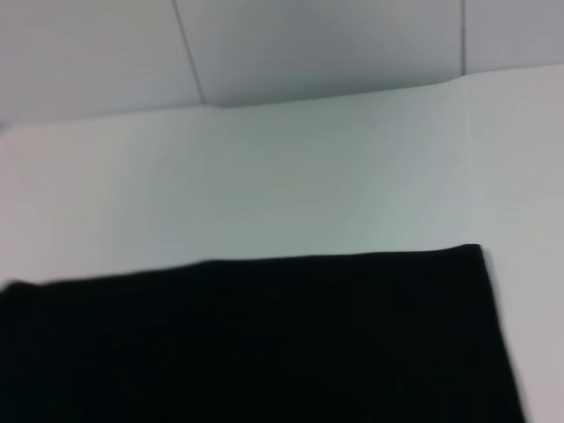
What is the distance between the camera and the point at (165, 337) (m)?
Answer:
Approximately 0.443 meters.
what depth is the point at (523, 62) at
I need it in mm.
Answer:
Maybe 734 millimeters.
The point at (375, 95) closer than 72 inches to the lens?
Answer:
Yes.
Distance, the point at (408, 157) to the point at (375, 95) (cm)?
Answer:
Roughly 19.0 centimeters in a straight line.
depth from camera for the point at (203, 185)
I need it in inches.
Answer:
The camera is 25.5 inches from the point at (203, 185).
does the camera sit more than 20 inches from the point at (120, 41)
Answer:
Yes.
